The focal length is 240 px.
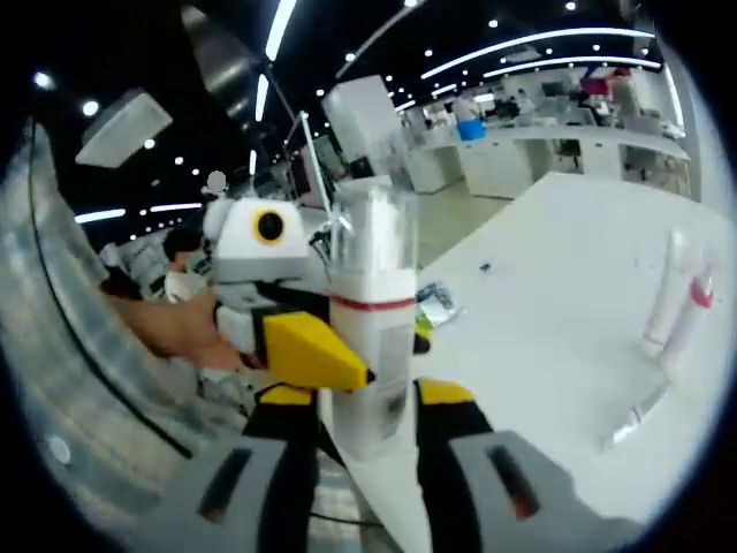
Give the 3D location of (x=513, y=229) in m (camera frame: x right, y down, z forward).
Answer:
(0.366, -0.111, 0.523)

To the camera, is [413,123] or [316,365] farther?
[413,123]

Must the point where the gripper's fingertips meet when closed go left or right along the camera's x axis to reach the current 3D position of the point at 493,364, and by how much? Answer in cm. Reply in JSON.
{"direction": "right", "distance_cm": 15.9}

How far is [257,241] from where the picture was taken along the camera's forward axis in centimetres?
16.1

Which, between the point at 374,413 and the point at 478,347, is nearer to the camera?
the point at 374,413

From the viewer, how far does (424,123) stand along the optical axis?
4.562 m

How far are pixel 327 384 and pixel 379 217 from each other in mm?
60

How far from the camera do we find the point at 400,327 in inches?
3.38

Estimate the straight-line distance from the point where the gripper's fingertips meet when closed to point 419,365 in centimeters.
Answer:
22.9

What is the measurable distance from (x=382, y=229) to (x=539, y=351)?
311 mm

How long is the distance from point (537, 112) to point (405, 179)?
348.5cm

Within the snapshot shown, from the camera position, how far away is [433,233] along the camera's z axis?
7.694 feet

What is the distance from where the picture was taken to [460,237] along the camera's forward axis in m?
2.078

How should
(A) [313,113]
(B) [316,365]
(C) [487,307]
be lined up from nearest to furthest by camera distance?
(B) [316,365] < (C) [487,307] < (A) [313,113]

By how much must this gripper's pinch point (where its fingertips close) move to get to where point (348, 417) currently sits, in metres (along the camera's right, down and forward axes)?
(-0.020, 0.007, -0.037)

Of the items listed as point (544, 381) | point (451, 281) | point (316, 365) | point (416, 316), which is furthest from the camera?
point (451, 281)

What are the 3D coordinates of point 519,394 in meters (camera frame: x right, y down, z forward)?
(0.185, 0.147, 0.224)

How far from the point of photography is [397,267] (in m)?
0.084

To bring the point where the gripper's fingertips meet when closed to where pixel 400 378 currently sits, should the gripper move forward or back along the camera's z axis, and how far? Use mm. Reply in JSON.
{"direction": "back", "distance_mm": 39}

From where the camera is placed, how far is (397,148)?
138.09 inches

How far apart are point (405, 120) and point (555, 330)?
18.019ft

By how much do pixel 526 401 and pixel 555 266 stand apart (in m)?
0.281

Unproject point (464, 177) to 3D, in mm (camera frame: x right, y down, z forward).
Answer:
(1574, -1563, 3489)

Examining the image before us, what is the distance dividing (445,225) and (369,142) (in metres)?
2.509

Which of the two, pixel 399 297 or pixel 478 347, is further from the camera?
pixel 478 347

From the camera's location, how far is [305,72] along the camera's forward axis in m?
2.724

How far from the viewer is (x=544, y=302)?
31.5cm
